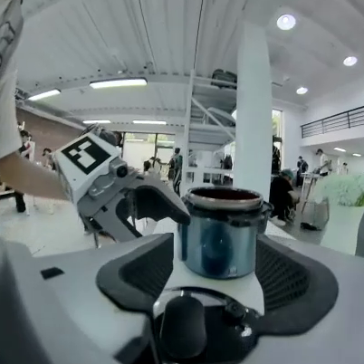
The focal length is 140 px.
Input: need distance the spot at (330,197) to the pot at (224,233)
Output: approx. 0.8ft
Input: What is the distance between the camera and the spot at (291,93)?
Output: approx. 13.6ft
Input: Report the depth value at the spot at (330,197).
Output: approx. 0.5ft
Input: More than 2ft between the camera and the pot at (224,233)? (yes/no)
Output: no
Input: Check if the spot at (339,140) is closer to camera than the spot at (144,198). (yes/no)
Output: no
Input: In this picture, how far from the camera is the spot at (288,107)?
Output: approx. 15.4ft
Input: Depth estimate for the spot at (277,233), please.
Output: approx. 1.7ft
